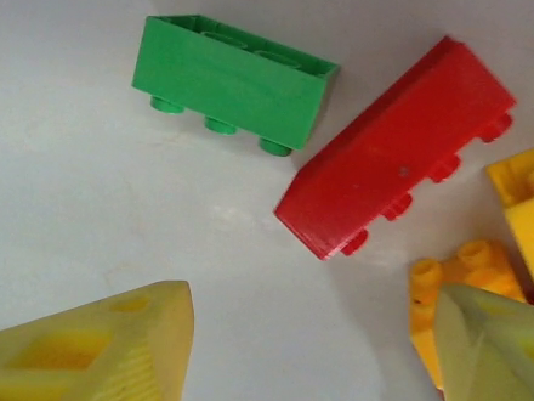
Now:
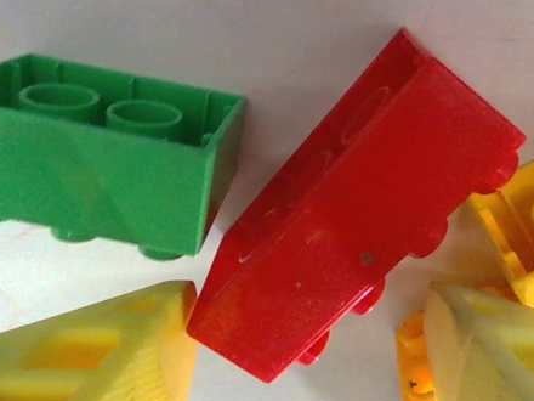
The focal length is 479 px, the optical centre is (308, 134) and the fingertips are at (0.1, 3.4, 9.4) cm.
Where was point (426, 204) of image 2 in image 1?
[446, 139]
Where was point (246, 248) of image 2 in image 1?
[326, 155]
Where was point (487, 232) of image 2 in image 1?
[494, 187]
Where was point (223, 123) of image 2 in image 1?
[329, 72]
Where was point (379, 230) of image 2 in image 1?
[414, 153]
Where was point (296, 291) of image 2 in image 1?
[354, 189]
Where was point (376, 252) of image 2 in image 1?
[409, 168]
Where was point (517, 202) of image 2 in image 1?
[520, 171]
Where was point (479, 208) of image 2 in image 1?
[492, 174]
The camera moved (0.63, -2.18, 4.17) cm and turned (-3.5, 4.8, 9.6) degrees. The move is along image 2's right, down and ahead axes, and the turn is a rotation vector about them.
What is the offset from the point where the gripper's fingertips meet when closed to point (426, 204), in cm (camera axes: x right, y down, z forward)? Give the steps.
Same point in image 1: (446, 139)
Lens distortion: small
With the camera's turn undone = (446, 139) rotated by (3.5, -4.8, -9.6) degrees = (400, 91)
Shift in y = 91 - 204 = -113 px
Pixels from centre = 91 - 134 = -43 px
Depth = (focal length * move down - pixels from centre * move ahead) / shift = (479 * (-2.18) - (-43) * 4.17) / (-113) = (-1044.22 - (-179.31)) / (-113) = -864.91 / (-113) = 7.7 cm
Right of the camera = (x - centre x) * depth / focal length = (426 - 308) * 7.7 / 479 = 1.9 cm
Down from the camera = (y - centre y) * depth / focal length = (204 - 134) * 7.7 / 479 = 1.1 cm
Offset = (right, down, depth) - fingertips = (1.9, 1.1, 7.7) - (0.1, 3.4, 9.4) = (1.8, -2.3, -1.7) cm
If I closed now, would that point be between the fingertips? no
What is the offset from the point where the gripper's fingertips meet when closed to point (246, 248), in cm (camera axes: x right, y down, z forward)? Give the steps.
Same point in image 1: (326, 155)
Lens distortion: small
With the camera's turn undone = (326, 155) rotated by (3.5, -4.8, -9.6) degrees = (287, 126)
Shift in y = 126 - 248 = -122 px
Pixels from centre = 126 - 134 = -8 px
Depth = (focal length * move down - pixels from centre * move ahead) / shift = (479 * (-2.18) - (-8) * 4.17) / (-122) = (-1044.22 - (-33.36)) / (-122) = -1010.86 / (-122) = 8.3 cm
Right of the camera = (x - centre x) * depth / focal length = (246 - 308) * 8.3 / 479 = -1.1 cm
Down from the camera = (y - centre y) * depth / focal length = (248 - 134) * 8.3 / 479 = 2.0 cm
Offset = (right, down, depth) - fingertips = (-1.1, 2.0, 8.3) - (0.1, 3.4, 9.4) = (-1.2, -1.4, -1.1) cm
If I closed now, would that point be between the fingertips? maybe
